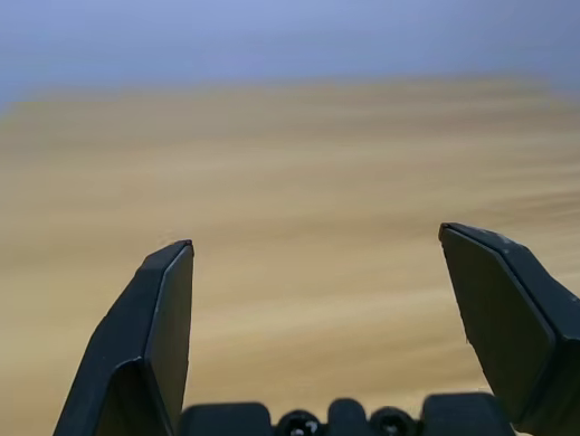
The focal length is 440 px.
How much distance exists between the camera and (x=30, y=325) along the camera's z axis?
27.0 centimetres

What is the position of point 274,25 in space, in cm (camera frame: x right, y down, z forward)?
(-2.3, -28.2, 65.1)

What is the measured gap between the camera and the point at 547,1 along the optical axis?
2.329ft

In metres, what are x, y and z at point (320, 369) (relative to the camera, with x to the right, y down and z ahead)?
(0.017, 0.085, 0.247)

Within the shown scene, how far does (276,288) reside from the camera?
0.306 meters

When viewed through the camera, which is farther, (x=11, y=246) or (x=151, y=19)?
(x=151, y=19)

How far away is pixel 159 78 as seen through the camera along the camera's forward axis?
65.7 centimetres

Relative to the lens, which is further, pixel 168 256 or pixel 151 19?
pixel 151 19

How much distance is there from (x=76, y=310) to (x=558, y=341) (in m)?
0.281

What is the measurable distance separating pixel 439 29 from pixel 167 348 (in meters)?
0.734

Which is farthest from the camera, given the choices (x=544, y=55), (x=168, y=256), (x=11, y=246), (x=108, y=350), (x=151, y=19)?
(x=544, y=55)

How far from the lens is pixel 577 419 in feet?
0.257

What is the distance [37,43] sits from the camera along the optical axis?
602mm

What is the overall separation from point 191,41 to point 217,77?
0.062m

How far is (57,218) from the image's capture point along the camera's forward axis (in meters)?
0.375

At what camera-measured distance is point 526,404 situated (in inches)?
3.34

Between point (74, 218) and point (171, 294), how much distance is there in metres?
0.322

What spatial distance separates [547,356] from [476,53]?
762 mm

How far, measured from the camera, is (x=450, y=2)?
68.3 cm

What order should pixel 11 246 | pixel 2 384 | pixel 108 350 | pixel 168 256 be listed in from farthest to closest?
pixel 11 246 > pixel 2 384 > pixel 168 256 > pixel 108 350

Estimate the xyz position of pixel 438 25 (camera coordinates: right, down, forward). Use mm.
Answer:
(227, -296, 696)

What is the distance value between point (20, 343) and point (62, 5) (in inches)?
20.19

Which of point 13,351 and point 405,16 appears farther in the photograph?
point 405,16
